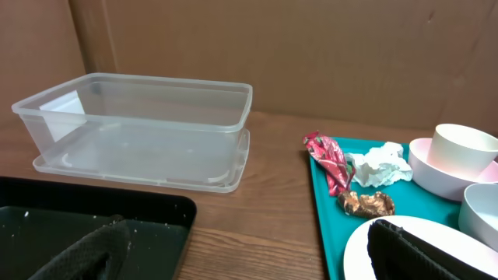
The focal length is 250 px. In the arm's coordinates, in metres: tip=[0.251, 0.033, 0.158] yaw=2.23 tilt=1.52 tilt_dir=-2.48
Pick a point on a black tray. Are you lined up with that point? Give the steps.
Black tray: at (52, 212)
Where the gripper would land if it went straight down: below the image
Error right in the image ≈ -0.234 m
Error up in the image ≈ 0.158 m
Image right, in the arm's axes = (cos(yaw), sin(yaw)) = (cos(2.23), sin(2.23)) = (-0.612, 0.790)
Image up, in the arm's axes = (-sin(yaw), cos(yaw)) = (-0.790, -0.612)
Move = error right · image right + error up · image up = -0.234 · (-0.612, 0.790) + 0.158 · (-0.790, -0.612) = (0.018, -0.282) m
New position = tip + move = (0.251, 0.033) + (0.018, -0.282) = (0.269, -0.249) m
Distance to move = √(0.018² + (-0.282)²) = 0.283 m
Lined up (within 0.02 m)? 0.283 ≥ 0.02, so no
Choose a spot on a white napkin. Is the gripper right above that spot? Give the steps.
White napkin: at (381, 166)
Where the gripper would land if it went straight down: below the image
Error right in the image ≈ 0.199 m
Error up in the image ≈ 0.236 m
Image right, in the arm's axes = (cos(yaw), sin(yaw)) = (cos(2.23), sin(2.23)) = (-0.612, 0.790)
Image up, in the arm's axes = (-sin(yaw), cos(yaw)) = (-0.790, -0.612)
Move = error right · image right + error up · image up = 0.199 · (-0.612, 0.790) + 0.236 · (-0.790, -0.612) = (-0.308, 0.013) m
New position = tip + move = (0.251, 0.033) + (-0.308, 0.013) = (-0.057, 0.046) m
Distance to move = √((-0.308)² + 0.013²) = 0.308 m
Lined up (within 0.02 m)? 0.308 ≥ 0.02, so no
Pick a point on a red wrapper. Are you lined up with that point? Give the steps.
Red wrapper: at (322, 146)
Where the gripper would land if it went straight down: below the image
Error right in the image ≈ 0.133 m
Error up in the image ≈ 0.308 m
Image right, in the arm's axes = (cos(yaw), sin(yaw)) = (cos(2.23), sin(2.23)) = (-0.612, 0.790)
Image up, in the arm's axes = (-sin(yaw), cos(yaw)) = (-0.790, -0.612)
Move = error right · image right + error up · image up = 0.133 · (-0.612, 0.790) + 0.308 · (-0.790, -0.612) = (-0.325, -0.083) m
New position = tip + move = (0.251, 0.033) + (-0.325, -0.083) = (-0.074, -0.050) m
Distance to move = √((-0.325)² + (-0.083)²) = 0.335 m
Lined up (within 0.02 m)? 0.335 ≥ 0.02, so no
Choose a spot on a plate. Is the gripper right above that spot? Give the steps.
Plate: at (440, 236)
Where the gripper would land if it went straight down: below the image
Error right in the image ≈ 0.224 m
Error up in the image ≈ 0.127 m
Image right, in the arm's axes = (cos(yaw), sin(yaw)) = (cos(2.23), sin(2.23)) = (-0.612, 0.790)
Image up, in the arm's axes = (-sin(yaw), cos(yaw)) = (-0.790, -0.612)
Move = error right · image right + error up · image up = 0.224 · (-0.612, 0.790) + 0.127 · (-0.790, -0.612) = (-0.237, 0.099) m
New position = tip + move = (0.251, 0.033) + (-0.237, 0.099) = (0.014, 0.132) m
Distance to move = √((-0.237)² + 0.099²) = 0.257 m
Lined up (within 0.02 m)? 0.257 ≥ 0.02, so no
